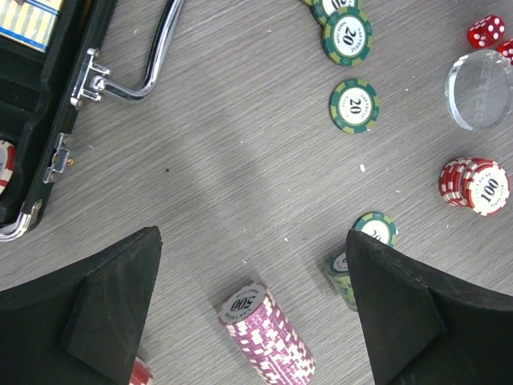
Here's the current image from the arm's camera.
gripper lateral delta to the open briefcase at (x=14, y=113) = Left 135 millimetres
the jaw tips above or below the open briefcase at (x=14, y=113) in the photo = Below
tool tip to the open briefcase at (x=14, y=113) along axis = 79 millimetres
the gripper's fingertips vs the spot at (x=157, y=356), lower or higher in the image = Higher
